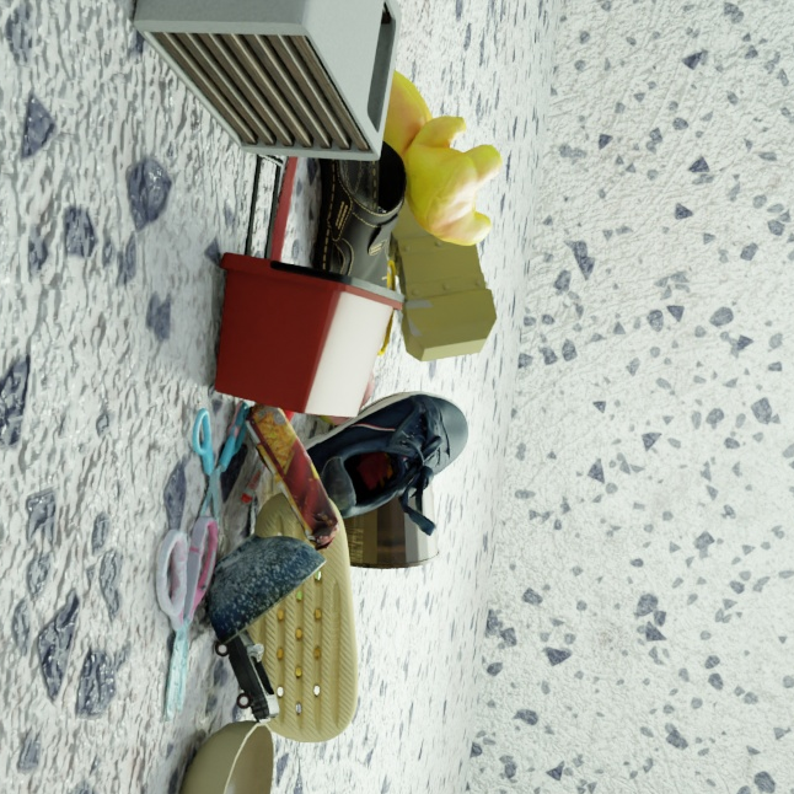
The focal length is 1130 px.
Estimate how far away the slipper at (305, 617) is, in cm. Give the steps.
Edge pixels: (280, 489), (301, 742)
Physical span across the view ≈ 24.7 cm
Span in pixels = √((301 − 280)² + (742 − 489)²) = 254 px
Distance from the camera = focal length × physical span ÷ span in pixels = 1130 × 24.7 ÷ 254 = 109.9 cm
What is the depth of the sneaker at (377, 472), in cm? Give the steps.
Edge pixels: (305, 445), (465, 445)
Physical span across the view ≈ 16.5 cm
Span in pixels = 465 − 305 = 160 px
Distance from the camera = focal length × physical span ÷ span in pixels = 1130 × 16.5 ÷ 160 = 116.5 cm
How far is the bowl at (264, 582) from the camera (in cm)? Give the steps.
Edge pixels: (207, 618), (308, 541)
Physical span across the view ≈ 10.9 cm
Span in pixels = √((308 − 207)² + (618 − 541)²) = 127 px
Distance from the camera = focal length × physical span ÷ span in pixels = 1130 × 10.9 ÷ 127 = 97.0 cm
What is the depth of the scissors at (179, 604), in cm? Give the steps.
Edge pixels: (212, 516), (165, 717)
Physical span across the view ≈ 16.4 cm
Span in pixels = √((212 − 165)² + (717 − 516)²) = 206 px
Distance from the camera = focal length × physical span ÷ span in pixels = 1130 × 16.4 ÷ 206 = 90.0 cm
